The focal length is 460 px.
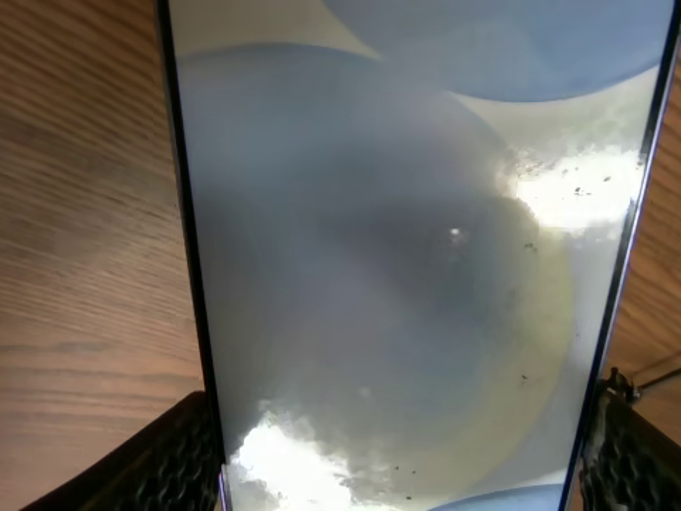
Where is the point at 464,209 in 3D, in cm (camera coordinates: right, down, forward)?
(2.1, -0.8, 7.6)

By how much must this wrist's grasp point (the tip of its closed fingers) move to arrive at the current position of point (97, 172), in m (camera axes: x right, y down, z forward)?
(-0.097, -0.064, 0.082)

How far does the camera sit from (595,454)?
0.268 ft

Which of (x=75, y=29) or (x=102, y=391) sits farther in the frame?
(x=102, y=391)

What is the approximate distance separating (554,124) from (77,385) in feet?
0.81

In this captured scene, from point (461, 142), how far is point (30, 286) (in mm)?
198

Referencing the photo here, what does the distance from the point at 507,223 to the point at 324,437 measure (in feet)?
0.18

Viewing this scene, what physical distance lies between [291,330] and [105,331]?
0.17 m

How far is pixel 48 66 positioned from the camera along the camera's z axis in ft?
0.51

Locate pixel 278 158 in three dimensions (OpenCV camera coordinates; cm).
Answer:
(-1.0, -1.5, 7.5)

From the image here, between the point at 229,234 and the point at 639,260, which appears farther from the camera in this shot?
the point at 639,260

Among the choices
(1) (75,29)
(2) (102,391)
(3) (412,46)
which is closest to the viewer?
(3) (412,46)

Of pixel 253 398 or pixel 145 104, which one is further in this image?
pixel 145 104

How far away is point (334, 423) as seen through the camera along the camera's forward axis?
0.301 feet

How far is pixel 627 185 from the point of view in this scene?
0.238 ft

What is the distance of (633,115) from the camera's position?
0.07 metres

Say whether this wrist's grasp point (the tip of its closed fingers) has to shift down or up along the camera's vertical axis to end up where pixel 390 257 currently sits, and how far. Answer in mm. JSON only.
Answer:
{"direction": "up", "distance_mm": 34}

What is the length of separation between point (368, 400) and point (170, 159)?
129mm

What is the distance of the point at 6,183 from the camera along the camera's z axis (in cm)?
17.6

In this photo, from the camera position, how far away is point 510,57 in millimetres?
67

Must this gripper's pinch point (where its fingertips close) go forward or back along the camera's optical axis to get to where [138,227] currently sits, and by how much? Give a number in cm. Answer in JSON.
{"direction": "forward", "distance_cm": 9.8}

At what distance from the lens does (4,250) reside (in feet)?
0.62

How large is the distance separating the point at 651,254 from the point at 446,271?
8.76 inches

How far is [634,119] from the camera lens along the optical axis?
0.225 feet

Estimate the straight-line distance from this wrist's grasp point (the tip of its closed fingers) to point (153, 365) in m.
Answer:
0.17

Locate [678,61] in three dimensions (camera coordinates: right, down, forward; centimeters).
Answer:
(14.2, -8.1, 18.0)

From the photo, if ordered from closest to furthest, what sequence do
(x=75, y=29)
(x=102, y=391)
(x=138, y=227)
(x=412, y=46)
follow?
1. (x=412, y=46)
2. (x=75, y=29)
3. (x=138, y=227)
4. (x=102, y=391)
